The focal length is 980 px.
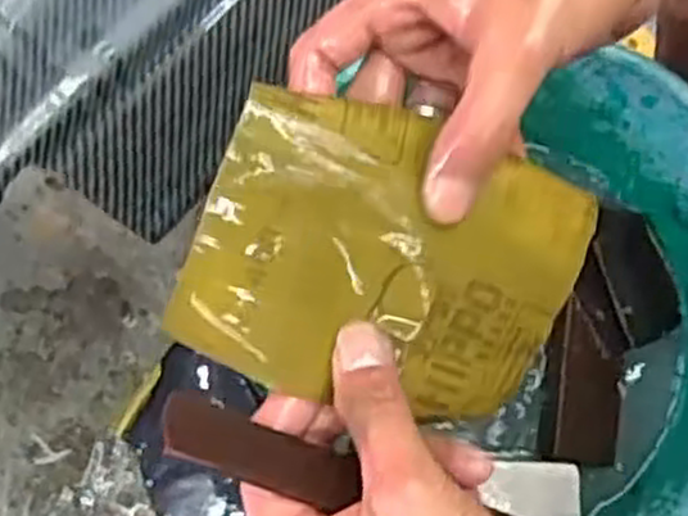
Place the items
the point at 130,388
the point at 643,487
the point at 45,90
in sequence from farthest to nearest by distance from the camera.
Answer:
the point at 130,388, the point at 643,487, the point at 45,90

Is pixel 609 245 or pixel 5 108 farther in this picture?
pixel 609 245

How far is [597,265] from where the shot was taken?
1.825 ft

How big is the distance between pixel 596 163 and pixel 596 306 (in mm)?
84

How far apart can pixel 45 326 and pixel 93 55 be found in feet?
1.10

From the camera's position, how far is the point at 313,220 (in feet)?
1.08

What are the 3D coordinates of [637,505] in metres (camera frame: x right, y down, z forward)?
(0.158, 0.133, 0.521)

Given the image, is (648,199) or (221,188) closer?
(221,188)

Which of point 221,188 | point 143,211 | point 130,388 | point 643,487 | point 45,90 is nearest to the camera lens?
point 221,188

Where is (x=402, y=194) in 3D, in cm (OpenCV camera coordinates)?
(2.0, -2.2, 33.8)

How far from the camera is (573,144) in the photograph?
22.10 inches

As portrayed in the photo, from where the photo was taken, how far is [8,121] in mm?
425

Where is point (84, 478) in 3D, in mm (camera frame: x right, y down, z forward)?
(-180, 152, 684)

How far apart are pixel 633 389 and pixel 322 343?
0.941 feet

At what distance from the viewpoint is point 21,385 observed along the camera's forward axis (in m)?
0.70

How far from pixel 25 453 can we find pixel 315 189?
447mm

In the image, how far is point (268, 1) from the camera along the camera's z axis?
47.6cm

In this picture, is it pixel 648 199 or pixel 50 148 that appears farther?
pixel 648 199

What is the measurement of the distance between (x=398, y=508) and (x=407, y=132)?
0.429ft

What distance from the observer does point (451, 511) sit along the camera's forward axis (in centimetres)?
29.5

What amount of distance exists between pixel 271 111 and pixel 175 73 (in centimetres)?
14.1

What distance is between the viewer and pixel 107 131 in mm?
443

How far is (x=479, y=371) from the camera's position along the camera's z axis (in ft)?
1.18
